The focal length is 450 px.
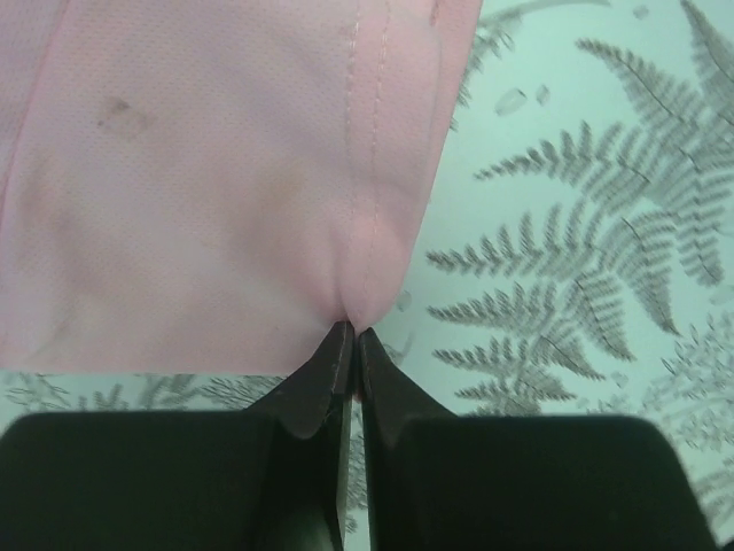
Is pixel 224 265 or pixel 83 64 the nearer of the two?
pixel 83 64

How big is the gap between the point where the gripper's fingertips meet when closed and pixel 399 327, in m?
0.016

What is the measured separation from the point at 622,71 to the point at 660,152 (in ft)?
0.093

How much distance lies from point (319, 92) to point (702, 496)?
0.793 feet

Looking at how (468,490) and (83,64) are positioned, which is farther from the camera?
(83,64)

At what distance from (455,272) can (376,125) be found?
0.054 m

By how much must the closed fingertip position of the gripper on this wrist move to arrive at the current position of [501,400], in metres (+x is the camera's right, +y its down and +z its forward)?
(0.056, 0.028, 0.021)

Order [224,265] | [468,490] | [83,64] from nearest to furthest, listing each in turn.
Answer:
[468,490]
[83,64]
[224,265]

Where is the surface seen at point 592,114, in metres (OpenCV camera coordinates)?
(0.067, -0.048, 0.128)

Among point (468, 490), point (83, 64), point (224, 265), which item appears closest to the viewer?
point (468, 490)

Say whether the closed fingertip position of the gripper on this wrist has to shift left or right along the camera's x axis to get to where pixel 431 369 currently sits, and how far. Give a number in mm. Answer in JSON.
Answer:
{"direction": "right", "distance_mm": 28}

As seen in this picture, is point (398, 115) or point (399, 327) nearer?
point (398, 115)

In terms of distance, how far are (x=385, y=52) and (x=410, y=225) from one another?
0.048 metres

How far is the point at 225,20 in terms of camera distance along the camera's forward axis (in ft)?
0.357

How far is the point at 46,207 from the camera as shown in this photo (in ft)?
0.404

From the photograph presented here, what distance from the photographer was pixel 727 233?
14.8 centimetres

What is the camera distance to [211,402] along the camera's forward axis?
16.0 cm

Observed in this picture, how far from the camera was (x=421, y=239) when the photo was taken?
14.0 centimetres

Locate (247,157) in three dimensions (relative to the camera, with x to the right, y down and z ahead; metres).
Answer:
(-0.031, -0.034, 0.124)

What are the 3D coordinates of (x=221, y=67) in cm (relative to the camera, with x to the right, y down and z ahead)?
(-3.5, -5.4, 11.4)

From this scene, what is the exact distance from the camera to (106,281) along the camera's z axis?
0.133 meters

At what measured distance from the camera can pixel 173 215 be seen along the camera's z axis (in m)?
0.128

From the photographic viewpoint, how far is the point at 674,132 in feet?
0.434

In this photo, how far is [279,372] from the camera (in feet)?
0.511

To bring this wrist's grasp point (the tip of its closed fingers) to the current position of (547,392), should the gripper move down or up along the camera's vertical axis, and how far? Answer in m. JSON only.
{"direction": "down", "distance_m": 0.025}

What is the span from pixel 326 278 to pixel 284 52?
0.063m

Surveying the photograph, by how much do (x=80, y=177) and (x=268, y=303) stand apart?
2.48 inches
